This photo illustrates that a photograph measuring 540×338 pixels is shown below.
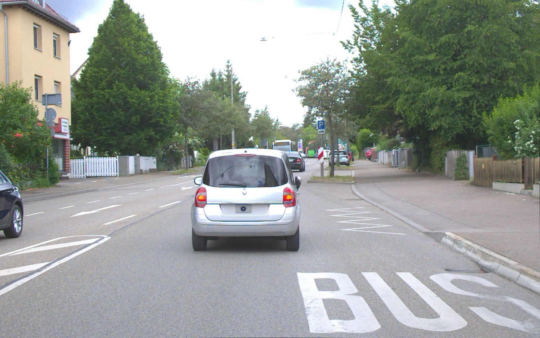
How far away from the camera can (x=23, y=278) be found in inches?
465

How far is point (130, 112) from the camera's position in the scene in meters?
64.0

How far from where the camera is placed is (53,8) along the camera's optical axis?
56409 mm

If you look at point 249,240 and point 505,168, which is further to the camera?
point 505,168

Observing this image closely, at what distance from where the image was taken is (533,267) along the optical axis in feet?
37.3

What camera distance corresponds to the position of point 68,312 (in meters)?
9.24

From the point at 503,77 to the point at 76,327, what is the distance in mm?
35905

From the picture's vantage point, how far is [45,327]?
332 inches

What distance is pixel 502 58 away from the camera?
1544 inches

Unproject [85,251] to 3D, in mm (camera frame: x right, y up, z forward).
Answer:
(-2886, -1347, 15203)

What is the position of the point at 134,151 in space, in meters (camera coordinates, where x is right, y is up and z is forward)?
(-9.32, 0.95, 67.15)

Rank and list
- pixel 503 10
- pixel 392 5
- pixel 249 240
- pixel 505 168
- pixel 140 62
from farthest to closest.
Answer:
pixel 140 62, pixel 392 5, pixel 503 10, pixel 505 168, pixel 249 240

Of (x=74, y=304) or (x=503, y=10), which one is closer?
(x=74, y=304)

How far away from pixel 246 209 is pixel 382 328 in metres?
5.73

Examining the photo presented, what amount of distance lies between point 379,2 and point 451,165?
10.9m

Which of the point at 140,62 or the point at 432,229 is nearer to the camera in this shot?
the point at 432,229

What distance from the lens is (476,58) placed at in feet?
131

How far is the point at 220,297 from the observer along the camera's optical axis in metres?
10.1

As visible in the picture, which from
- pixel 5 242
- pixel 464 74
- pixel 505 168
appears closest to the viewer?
pixel 5 242

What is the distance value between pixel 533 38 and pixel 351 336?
3521cm

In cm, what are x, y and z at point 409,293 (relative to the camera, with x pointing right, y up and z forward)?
(153, -138, 1042)

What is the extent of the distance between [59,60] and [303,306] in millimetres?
47489

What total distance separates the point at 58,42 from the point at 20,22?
204 inches
